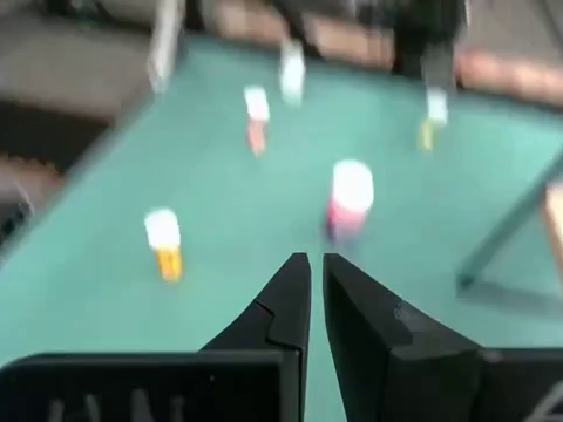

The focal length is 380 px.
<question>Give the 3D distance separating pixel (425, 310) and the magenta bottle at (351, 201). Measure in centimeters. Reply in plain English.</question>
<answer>roughly 12.4 cm</answer>
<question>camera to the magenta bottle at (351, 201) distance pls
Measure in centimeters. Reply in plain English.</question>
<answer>Maybe 35.3 cm.</answer>
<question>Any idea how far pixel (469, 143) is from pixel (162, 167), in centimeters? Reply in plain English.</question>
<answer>About 40.6 cm.</answer>
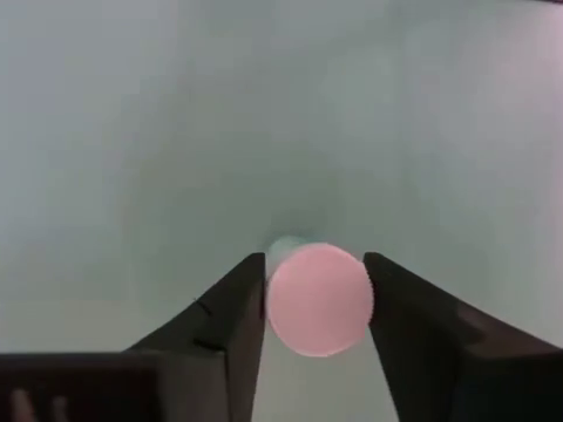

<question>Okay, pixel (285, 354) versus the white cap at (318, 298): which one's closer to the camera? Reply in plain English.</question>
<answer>The nearer one is the white cap at (318, 298).</answer>
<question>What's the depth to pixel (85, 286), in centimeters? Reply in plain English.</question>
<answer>13.4 cm, roughly.</answer>
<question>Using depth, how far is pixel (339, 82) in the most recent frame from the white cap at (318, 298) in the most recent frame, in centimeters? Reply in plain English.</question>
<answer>Looks like 10.0 cm.</answer>
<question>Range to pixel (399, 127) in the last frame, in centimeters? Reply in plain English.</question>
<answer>About 16.2 cm from the camera.</answer>
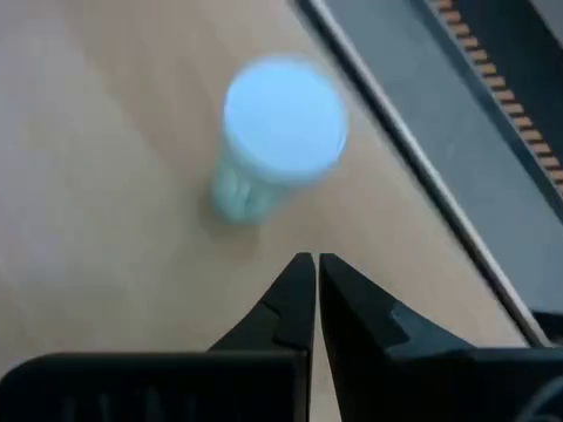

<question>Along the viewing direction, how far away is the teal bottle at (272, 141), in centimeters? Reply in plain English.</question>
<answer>It's about 8.0 cm away.</answer>
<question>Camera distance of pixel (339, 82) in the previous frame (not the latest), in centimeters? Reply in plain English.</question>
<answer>Looks like 15.5 cm.</answer>
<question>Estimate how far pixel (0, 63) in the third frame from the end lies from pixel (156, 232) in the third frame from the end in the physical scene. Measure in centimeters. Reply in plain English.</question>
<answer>Looks like 215.4 cm.</answer>
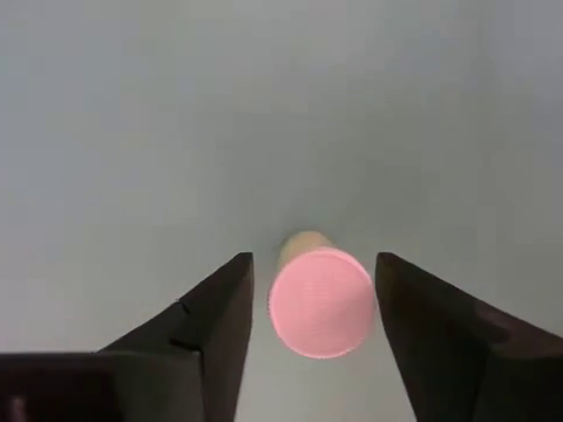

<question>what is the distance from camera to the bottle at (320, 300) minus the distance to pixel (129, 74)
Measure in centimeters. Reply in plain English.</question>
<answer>Estimated -5.8 cm.</answer>
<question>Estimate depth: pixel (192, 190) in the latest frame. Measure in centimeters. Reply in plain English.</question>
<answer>Looks like 14.6 cm.</answer>
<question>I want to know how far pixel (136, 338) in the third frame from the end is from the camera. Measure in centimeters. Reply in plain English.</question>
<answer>About 13.8 cm from the camera.</answer>
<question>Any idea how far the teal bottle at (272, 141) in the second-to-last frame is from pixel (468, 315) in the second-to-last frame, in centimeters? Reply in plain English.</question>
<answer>It comes to 11.3 cm.</answer>
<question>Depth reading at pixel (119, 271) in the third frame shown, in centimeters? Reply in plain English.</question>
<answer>Estimated at 11.9 cm.</answer>
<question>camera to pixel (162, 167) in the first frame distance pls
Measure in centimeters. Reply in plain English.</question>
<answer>Looks like 44.7 cm.</answer>
